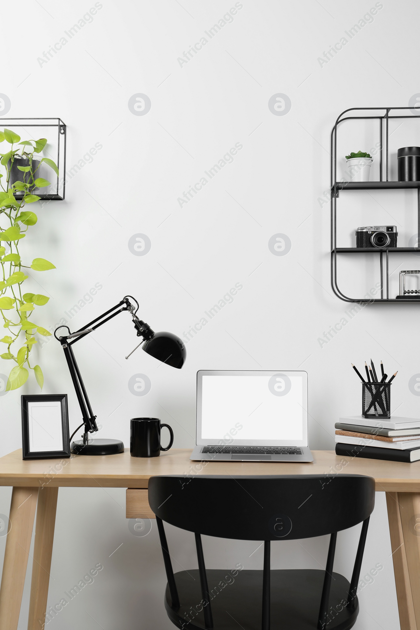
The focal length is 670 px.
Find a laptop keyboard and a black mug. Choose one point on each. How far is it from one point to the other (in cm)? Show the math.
Laptop keyboard: pixel (252, 450), depth ≈ 185.0 cm
Black mug: pixel (147, 437), depth ≈ 182.7 cm
Gap in the image plane ≈ 28.9 cm
Depth gap = 185.0 - 182.7 = 2.3 cm
Total distance = √(gap in the image plane² + depth gap²) = √(28.9² + 2.3²) = 29.0 cm
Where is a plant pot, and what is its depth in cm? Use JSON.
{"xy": [21, 173], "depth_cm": 207.8}
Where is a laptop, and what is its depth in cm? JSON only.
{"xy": [252, 416], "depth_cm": 190.7}
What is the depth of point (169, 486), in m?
1.37
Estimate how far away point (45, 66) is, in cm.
217.5
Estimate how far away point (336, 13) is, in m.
2.16
